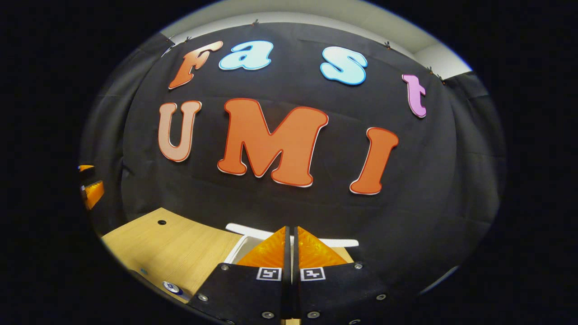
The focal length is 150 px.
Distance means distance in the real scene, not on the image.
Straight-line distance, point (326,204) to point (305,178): 14.8 cm.
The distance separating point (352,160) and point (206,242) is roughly 68.8 cm.
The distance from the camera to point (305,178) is 49.6 cm.
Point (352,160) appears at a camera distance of 48.1 cm.
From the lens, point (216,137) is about 48.2 cm away.
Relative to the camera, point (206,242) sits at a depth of 44.5 cm.
